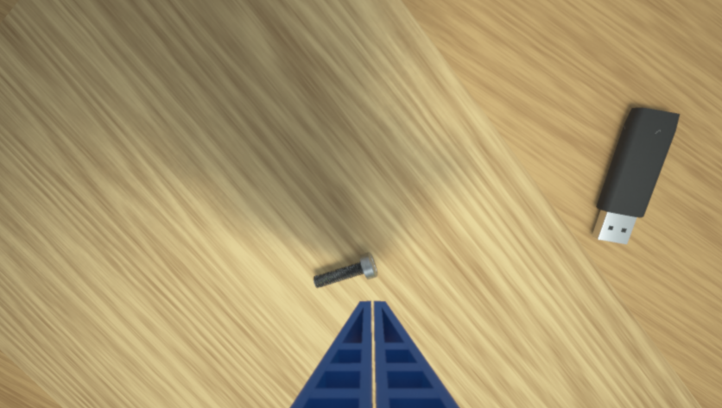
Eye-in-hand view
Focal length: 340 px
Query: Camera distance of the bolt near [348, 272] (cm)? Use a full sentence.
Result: The camera is separated from the bolt near [348, 272] by 14.8 centimeters.
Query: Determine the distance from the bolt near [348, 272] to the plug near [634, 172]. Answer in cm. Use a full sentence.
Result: Between the bolt near [348, 272] and the plug near [634, 172], the distance is 12.0 centimeters.
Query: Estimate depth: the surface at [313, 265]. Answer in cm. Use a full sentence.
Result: Relative to the camera, the surface at [313, 265] sits at a depth of 15.7 centimeters.
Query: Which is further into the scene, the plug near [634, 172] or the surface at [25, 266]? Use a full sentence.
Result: Of the two, the plug near [634, 172] and the surface at [25, 266], the farther is the surface at [25, 266].
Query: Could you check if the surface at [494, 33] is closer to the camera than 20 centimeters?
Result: yes
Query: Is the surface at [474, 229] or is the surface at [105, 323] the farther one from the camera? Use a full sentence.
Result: In this photo, of the surface at [474, 229] and the surface at [105, 323], the more distant one is the surface at [105, 323].
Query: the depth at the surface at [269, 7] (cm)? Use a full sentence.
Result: The distance between the lens and the surface at [269, 7] is 13.5 centimeters.
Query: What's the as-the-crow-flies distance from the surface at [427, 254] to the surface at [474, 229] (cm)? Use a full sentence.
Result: Between the surface at [427, 254] and the surface at [474, 229], the distance is 2.3 centimeters.
